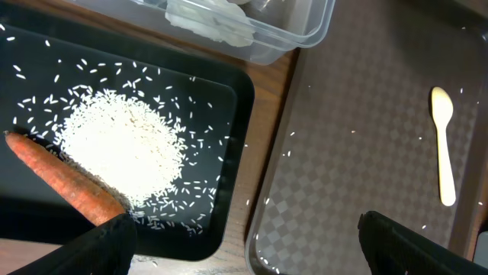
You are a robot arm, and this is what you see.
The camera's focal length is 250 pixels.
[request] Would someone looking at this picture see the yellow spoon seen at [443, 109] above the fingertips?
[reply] yes
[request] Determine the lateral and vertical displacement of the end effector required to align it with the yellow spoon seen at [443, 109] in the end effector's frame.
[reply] 26.9 cm right; 4.0 cm down
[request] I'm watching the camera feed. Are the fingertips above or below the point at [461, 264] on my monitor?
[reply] above
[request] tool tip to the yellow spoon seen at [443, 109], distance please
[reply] about 36.8 cm
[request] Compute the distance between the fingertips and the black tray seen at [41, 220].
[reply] about 24.2 cm
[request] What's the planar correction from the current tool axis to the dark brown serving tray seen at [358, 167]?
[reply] 14.1 cm right; 9.7 cm down
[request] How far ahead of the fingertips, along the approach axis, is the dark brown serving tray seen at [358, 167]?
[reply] about 19.2 cm
